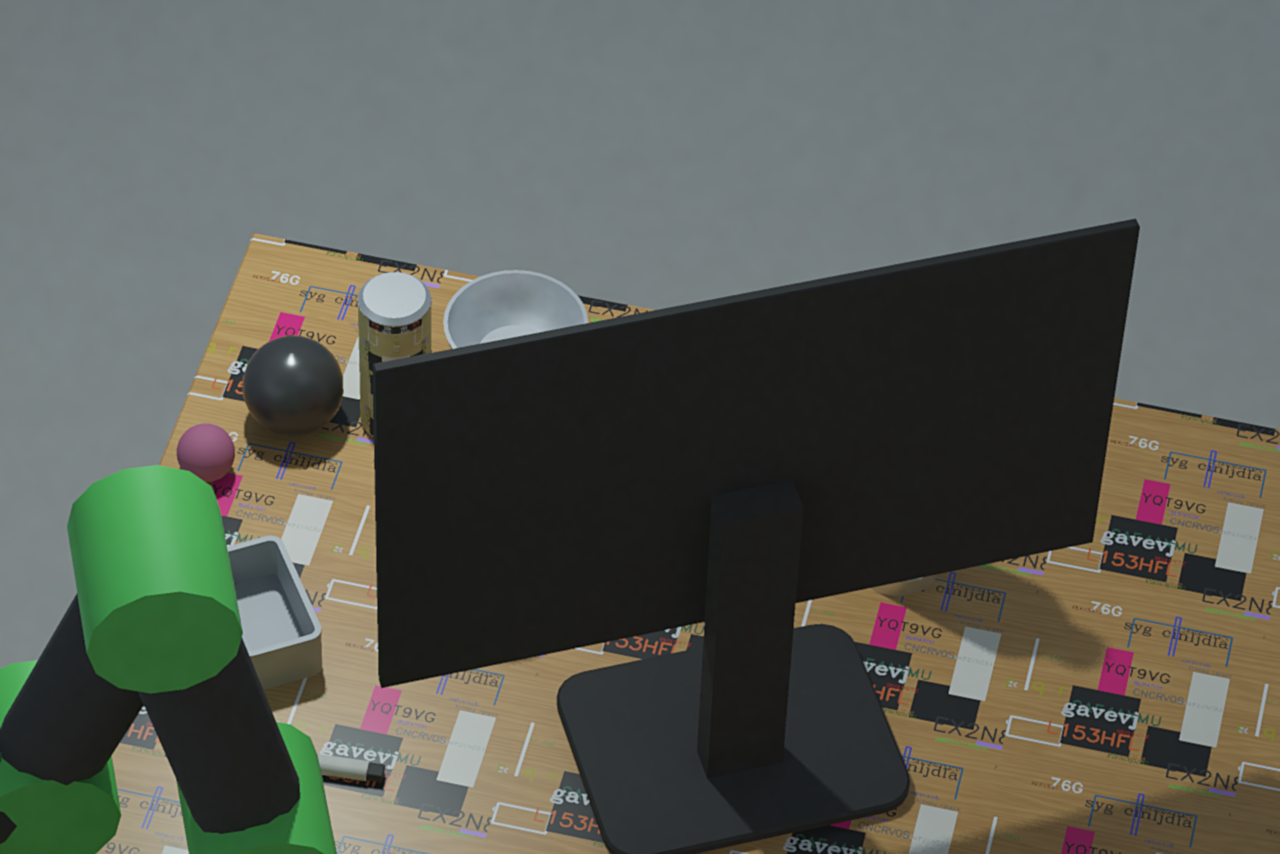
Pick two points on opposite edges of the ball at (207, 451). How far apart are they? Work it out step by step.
Actual size ≈ 4.1 cm
Edge pixels: (181, 437), (231, 464)
Apparent size = √((231 − 181)² + (464 − 437)²) = 57 px
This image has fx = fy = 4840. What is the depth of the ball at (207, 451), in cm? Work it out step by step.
Distance = focal length × actual size ÷ apparent size = 4840 × 4.1 ÷ 57 = 348.1 cm
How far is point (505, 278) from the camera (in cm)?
363.4
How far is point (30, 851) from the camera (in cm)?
320.0
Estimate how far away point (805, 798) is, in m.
3.342
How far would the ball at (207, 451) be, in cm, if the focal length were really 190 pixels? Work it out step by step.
Distance = focal length × actual size ÷ apparent size = 190 × 4.1 ÷ 57 = 13.7 cm
